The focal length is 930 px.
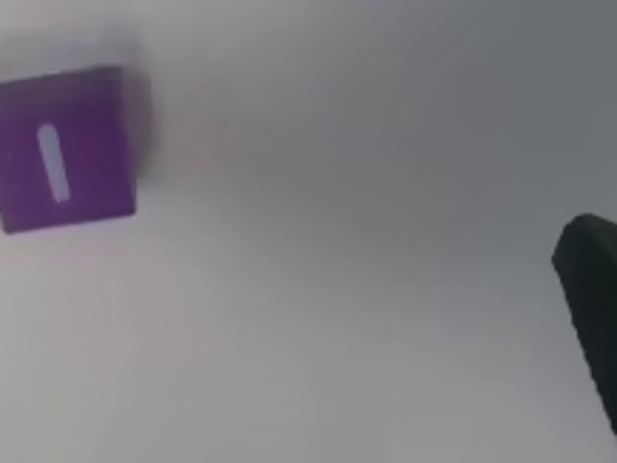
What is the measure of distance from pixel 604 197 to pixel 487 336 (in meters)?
0.045

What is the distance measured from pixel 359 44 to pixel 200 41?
1.32 inches

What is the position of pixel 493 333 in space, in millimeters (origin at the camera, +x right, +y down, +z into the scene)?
(46, 27, 250)

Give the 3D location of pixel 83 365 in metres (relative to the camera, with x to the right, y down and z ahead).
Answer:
(-0.058, 0.035, 0.233)

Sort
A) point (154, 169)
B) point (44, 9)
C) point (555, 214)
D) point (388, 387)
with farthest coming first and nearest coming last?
point (388, 387) > point (555, 214) > point (154, 169) > point (44, 9)

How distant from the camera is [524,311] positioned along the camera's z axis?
9.73 inches

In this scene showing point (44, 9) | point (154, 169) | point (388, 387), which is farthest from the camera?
point (388, 387)

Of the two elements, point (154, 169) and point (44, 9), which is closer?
point (44, 9)

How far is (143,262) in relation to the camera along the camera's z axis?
0.220 meters

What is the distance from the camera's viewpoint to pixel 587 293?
0.122m

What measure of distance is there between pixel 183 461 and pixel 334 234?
0.270 ft

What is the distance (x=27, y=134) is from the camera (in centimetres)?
18.3

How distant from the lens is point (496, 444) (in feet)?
0.888

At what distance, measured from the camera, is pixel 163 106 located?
0.659 ft

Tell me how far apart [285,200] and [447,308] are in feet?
0.177

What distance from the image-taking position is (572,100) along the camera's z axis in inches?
8.56

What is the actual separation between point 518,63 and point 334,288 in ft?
0.220

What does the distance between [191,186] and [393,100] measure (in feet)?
0.158

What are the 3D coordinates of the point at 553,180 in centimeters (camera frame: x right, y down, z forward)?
(5.5, -1.1, 22.7)

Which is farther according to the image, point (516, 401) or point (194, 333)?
point (516, 401)

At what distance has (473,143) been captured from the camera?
0.718 ft

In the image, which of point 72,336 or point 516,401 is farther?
point 516,401

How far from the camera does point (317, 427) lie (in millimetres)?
257
